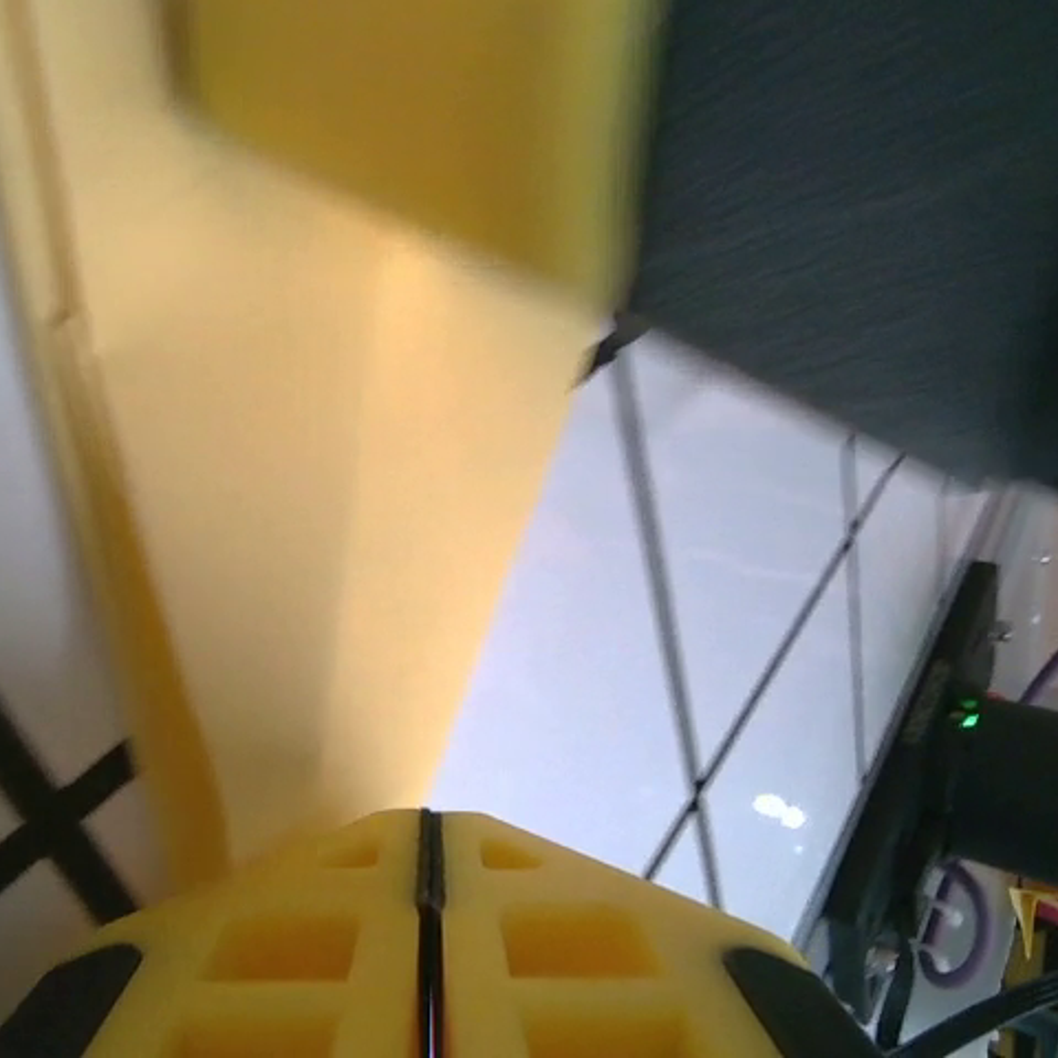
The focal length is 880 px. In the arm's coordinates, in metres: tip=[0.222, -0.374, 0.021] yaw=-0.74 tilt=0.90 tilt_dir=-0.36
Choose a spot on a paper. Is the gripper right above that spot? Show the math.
Paper: at (314, 508)
Where the gripper would land: (347, 814)
Offset right in the picture ≈ -0.005 m
Offset up in the picture ≈ 0.036 m
Picture right, in the arm's axes = (cos(yaw), sin(yaw)) = (cos(-0.74), sin(-0.74)) = (0.738, -0.674)
Picture up, in the arm's axes = (-sin(yaw), cos(yaw)) = (0.674, 0.738)
Move = offset right × picture right + offset up × picture up = -0.005 × (0.738, -0.674) + 0.036 × (0.674, 0.738) = (0.021, 0.030) m
Goal = tip + move = (0.222, -0.374) + (0.021, 0.030) = (0.243, -0.344) m
Distance to move = √(0.021² + 0.030²) = 0.037 m
Lined up (within 0.02 m)? 0.037 ≥ 0.02, so no
